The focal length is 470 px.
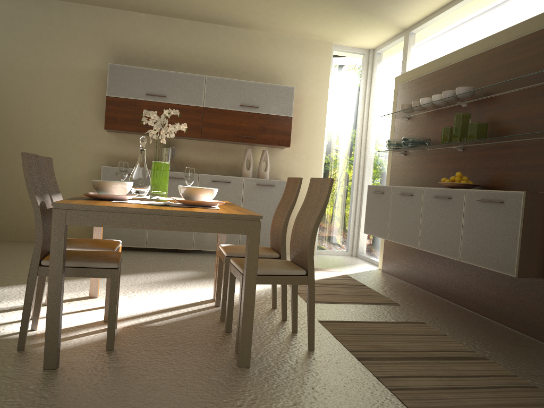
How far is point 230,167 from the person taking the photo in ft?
20.8

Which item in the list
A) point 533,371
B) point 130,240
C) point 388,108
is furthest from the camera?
point 388,108

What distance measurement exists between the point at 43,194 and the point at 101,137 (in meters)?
3.59

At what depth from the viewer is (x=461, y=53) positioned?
4513 mm

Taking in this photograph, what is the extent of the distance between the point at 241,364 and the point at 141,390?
0.54 m

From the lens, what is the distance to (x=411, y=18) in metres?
5.45

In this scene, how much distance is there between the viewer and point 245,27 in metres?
6.25

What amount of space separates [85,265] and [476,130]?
312cm

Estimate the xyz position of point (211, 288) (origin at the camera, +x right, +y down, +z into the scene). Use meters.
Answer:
(-0.53, 0.74, 4.13)

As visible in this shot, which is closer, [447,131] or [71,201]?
[71,201]

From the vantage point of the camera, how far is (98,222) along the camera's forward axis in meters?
2.23

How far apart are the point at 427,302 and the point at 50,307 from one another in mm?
3216

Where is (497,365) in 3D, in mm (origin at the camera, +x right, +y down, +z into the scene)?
(1318, 942, 2754)

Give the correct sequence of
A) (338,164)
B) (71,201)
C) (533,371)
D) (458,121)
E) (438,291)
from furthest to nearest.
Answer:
(338,164) → (438,291) → (458,121) → (533,371) → (71,201)

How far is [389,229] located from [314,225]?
2377mm

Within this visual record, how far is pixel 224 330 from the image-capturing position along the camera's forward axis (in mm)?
3005

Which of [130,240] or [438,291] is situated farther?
[130,240]

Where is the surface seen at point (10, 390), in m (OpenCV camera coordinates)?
(-1.11, 0.79, 1.99)

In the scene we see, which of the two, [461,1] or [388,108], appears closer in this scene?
[461,1]

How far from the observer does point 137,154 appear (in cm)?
608

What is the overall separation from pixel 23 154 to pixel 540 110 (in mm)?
3415

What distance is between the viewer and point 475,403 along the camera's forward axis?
221 cm

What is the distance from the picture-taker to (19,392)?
1974 mm
